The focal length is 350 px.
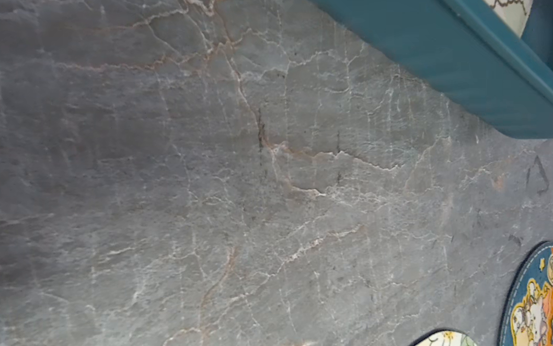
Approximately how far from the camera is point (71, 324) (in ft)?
0.39

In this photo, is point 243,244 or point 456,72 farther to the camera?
point 456,72

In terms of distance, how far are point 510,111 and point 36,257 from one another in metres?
0.28

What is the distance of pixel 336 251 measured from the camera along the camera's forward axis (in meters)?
0.20

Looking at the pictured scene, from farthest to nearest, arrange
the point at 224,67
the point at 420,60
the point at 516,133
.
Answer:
1. the point at 516,133
2. the point at 420,60
3. the point at 224,67

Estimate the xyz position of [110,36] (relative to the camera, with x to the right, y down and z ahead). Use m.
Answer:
(-0.064, -0.048, 0.134)

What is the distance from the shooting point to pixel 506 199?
0.32 meters

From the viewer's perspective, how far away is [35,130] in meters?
0.12

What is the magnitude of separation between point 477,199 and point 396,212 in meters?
0.10

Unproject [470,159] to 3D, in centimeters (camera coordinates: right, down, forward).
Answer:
(14.2, -0.7, 28.5)

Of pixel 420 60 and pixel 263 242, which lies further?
pixel 420 60

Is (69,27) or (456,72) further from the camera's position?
(456,72)

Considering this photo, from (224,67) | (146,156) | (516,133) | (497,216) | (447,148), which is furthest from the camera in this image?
(497,216)

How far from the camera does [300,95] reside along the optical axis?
189 mm

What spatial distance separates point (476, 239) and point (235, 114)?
22.9 cm

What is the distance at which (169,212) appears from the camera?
0.14 meters

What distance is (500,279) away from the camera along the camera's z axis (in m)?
0.32

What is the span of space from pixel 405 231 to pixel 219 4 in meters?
0.17

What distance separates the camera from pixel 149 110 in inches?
5.57

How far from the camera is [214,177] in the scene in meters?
0.16

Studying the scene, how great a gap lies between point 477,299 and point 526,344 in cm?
10.4

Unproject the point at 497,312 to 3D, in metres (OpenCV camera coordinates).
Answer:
(0.189, 0.115, 0.315)

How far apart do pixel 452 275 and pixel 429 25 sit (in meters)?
0.17
